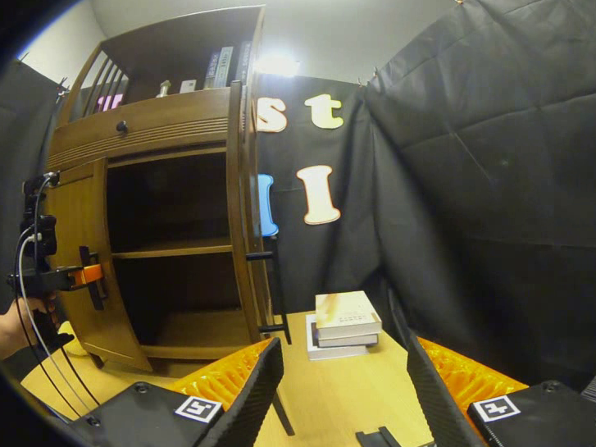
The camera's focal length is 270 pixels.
camera-to-pixel (x=376, y=247) distance:
47.4 inches
pixel (x=301, y=285) vs pixel (x=566, y=234) nearer:
pixel (x=566, y=234)
Euclidean pixel (x=469, y=130)–pixel (x=167, y=243):
34.3 inches
pixel (x=324, y=285) camera range:
48.9 inches
farther one between pixel (x=167, y=243) and pixel (x=243, y=289):
pixel (x=167, y=243)
pixel (x=469, y=130) camera depth:
22.8 inches
Distance (pixel (x=324, y=285), pixel (x=566, y=234)):
41.8 inches
